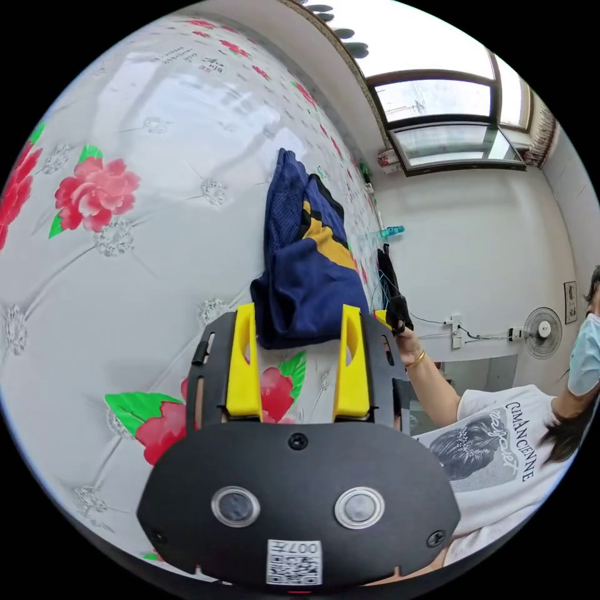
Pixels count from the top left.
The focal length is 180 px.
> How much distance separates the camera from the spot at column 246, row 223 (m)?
From where the picture was taken, the spot at column 246, row 223 is about 0.208 metres away.
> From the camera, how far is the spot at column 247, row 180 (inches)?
The spot at column 247, row 180 is at a depth of 8.3 inches.
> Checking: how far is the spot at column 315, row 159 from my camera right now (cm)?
The camera sees the spot at column 315, row 159 at a depth of 44.8 centimetres.
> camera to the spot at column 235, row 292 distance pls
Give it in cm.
From the lens, the spot at column 235, row 292 is about 18.7 centimetres away.
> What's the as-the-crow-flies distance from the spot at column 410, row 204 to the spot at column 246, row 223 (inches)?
As the crow flies, the spot at column 410, row 204 to the spot at column 246, row 223 is 79.2 inches.
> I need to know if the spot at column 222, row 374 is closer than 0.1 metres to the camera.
Yes.
